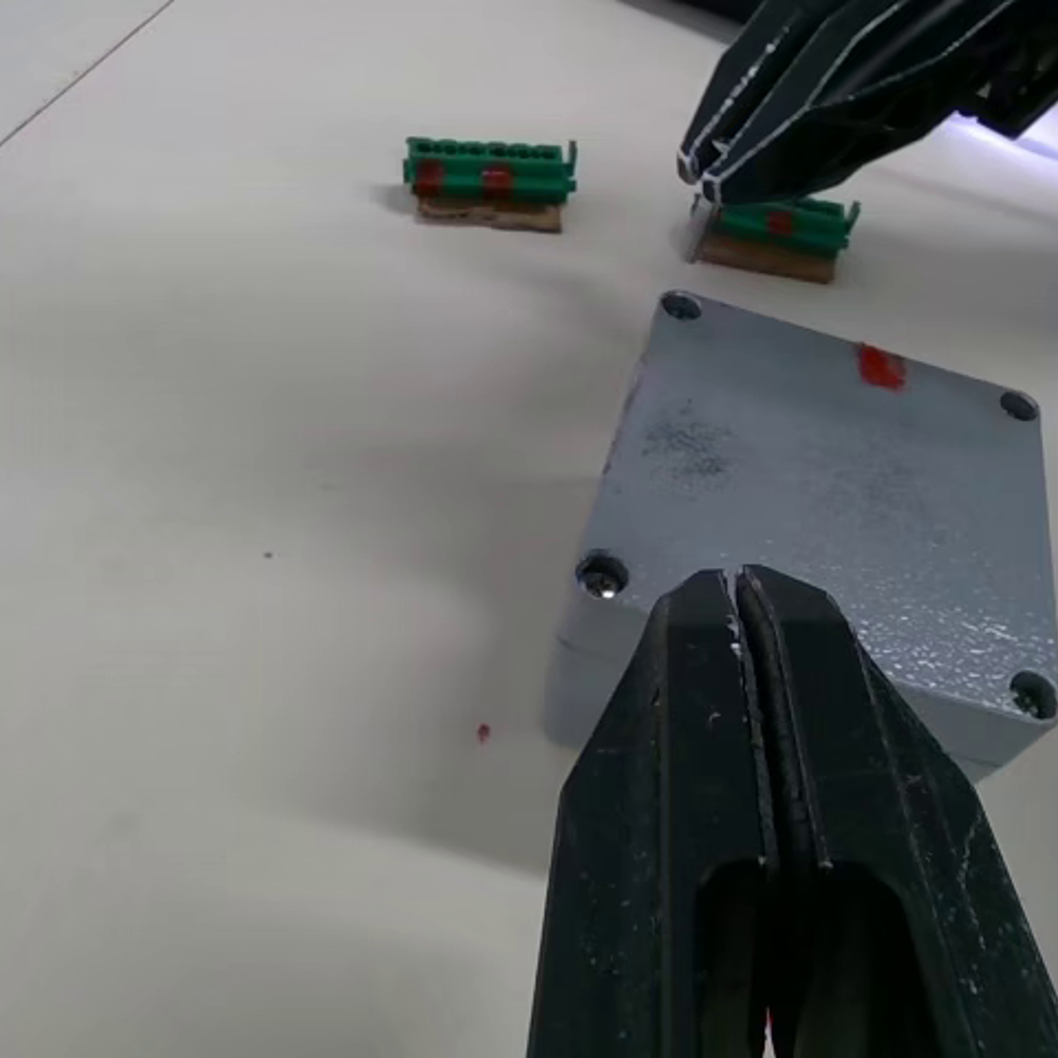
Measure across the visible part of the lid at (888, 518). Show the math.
Actual size ~ 7.4 cm
Endpoints: (615, 438), (1051, 567)
Size in pixels = sqrt((1051 - 615)**2 + (567 - 438)**2) = 455 px
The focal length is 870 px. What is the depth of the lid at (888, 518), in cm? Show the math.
Depth = focal length * actual size / size in pixels = 870 * 7.4 / 455 = 14.1 cm
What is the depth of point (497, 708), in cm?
15.4
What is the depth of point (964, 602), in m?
0.134
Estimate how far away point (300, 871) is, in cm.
13.1
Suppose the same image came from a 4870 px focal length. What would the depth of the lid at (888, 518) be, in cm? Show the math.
Depth = focal length * actual size / size in pixels = 4870 * 7.4 / 455 = 79.2 cm
